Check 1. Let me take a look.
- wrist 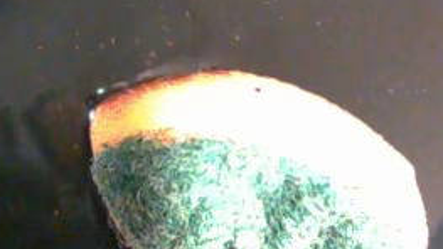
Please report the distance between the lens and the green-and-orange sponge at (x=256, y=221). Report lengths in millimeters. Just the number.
85
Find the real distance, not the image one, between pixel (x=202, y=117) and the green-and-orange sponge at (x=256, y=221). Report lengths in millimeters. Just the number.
19
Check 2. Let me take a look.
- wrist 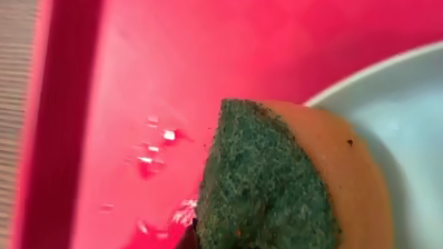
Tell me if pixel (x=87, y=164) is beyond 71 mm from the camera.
Yes
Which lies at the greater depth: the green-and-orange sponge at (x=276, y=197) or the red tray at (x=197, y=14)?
red tray
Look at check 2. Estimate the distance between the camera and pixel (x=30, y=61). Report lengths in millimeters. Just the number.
137
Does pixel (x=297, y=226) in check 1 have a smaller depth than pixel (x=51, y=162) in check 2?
Yes
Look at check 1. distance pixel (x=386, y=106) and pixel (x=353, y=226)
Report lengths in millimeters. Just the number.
47
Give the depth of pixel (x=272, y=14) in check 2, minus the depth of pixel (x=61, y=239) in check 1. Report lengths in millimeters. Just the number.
24
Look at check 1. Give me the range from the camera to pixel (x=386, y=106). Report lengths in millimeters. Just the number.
129
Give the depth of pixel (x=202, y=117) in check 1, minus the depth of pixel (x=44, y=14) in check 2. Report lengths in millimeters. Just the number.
-26
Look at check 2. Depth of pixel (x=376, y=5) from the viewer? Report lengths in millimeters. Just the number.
107
